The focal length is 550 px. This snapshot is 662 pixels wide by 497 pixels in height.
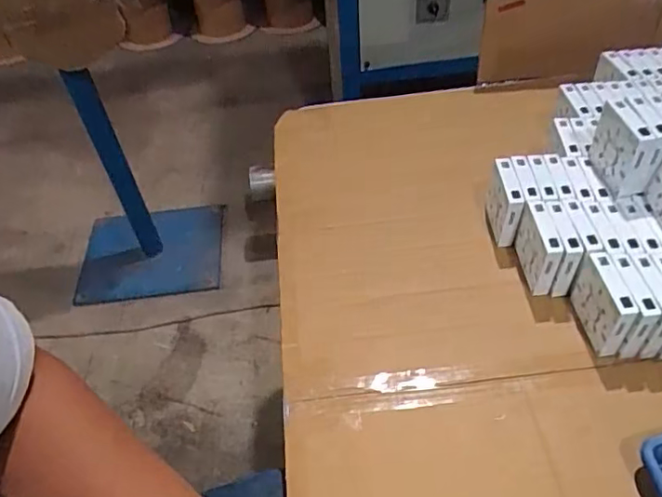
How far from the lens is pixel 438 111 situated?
936mm

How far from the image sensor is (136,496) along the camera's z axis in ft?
1.070

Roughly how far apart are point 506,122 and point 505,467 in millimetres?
575

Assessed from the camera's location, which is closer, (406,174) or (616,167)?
(616,167)

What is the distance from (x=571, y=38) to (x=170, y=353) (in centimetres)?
124.5

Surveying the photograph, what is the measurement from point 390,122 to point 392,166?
0.353ft

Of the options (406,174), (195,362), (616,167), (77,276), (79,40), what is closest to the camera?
(616,167)

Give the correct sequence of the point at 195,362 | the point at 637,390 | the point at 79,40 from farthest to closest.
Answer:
1. the point at 195,362
2. the point at 79,40
3. the point at 637,390

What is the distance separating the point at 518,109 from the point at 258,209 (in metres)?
1.041

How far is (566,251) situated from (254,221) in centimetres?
131.9

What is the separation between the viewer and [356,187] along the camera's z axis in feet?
2.736

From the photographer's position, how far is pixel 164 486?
334 mm

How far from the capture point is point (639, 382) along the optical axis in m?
0.605

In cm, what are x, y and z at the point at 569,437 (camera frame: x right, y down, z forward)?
(24.7, 19.6, 56.9)

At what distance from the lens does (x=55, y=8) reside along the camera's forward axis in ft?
3.786

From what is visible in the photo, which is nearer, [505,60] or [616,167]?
[616,167]

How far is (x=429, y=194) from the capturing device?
0.812m

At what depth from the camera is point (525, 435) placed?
575 mm

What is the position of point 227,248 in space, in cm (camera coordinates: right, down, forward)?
(-34.6, -0.2, 183.5)

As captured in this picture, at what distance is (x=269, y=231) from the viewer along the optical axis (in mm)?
1820

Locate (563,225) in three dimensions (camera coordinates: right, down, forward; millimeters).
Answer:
(280, -27, 661)

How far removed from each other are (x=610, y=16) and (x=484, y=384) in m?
0.686

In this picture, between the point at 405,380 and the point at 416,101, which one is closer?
the point at 405,380
